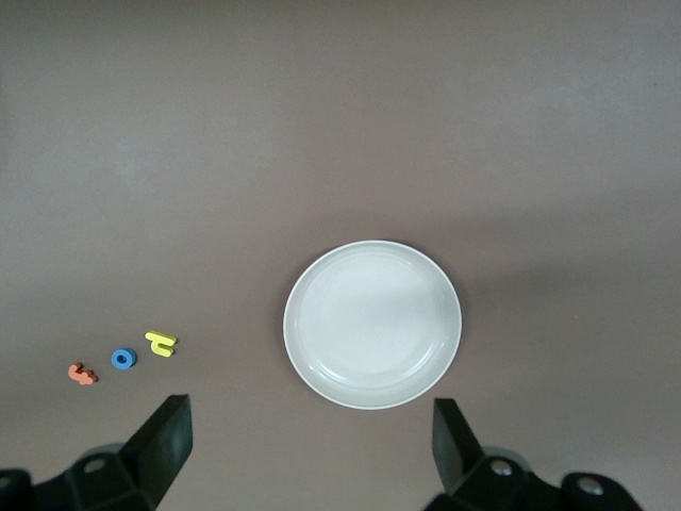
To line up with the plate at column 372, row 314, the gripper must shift right.
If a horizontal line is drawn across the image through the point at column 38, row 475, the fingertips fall above it.
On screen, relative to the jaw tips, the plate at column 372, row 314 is higher.
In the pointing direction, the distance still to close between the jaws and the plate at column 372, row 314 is 12 in.
